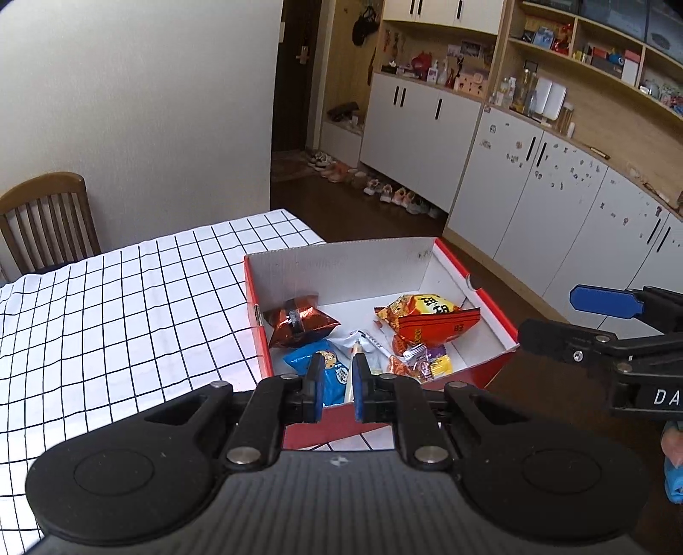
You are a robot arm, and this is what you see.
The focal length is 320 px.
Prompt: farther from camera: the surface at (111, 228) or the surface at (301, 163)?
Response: surface at (301, 163)

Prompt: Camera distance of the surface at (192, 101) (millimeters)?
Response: 916

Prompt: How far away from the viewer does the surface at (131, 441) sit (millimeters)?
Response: 54

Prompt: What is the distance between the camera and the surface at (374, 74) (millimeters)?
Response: 2039

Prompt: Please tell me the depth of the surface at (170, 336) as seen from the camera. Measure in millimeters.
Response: 383

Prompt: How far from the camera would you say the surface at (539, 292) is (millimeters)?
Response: 1582

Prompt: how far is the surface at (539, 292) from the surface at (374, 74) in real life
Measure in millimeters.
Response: 1911

